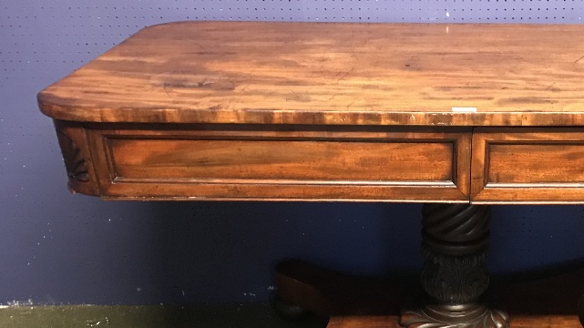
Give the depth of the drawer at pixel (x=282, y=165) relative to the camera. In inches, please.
75.1
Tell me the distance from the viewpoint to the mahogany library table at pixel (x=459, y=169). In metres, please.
1.897
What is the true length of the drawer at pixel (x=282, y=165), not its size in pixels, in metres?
0.611
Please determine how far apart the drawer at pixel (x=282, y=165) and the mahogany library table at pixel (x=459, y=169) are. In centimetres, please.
28.9
